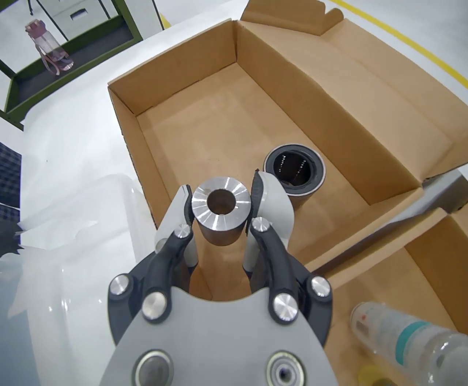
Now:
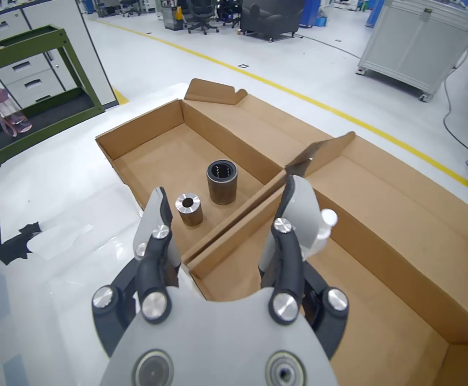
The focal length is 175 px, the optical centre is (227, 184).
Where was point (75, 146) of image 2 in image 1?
[98, 91]
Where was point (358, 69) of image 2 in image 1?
out of view
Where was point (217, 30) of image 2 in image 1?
out of view
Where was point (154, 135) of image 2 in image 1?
[191, 80]
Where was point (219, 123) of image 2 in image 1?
[299, 66]
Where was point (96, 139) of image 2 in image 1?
[109, 85]
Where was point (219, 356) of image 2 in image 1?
on the gripper
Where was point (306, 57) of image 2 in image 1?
out of view
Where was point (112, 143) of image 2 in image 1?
[131, 92]
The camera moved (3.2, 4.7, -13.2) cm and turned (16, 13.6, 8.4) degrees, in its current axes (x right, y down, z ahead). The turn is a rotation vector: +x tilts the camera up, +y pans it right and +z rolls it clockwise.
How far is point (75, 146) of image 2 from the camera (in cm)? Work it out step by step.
In image 1: (98, 91)
Lens distortion: too large to triangulate
Depth by eye ≈ 43.9 cm
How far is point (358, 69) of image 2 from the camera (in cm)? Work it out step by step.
In image 1: out of view, so can't triangulate
Depth by eye ≈ 231.3 cm
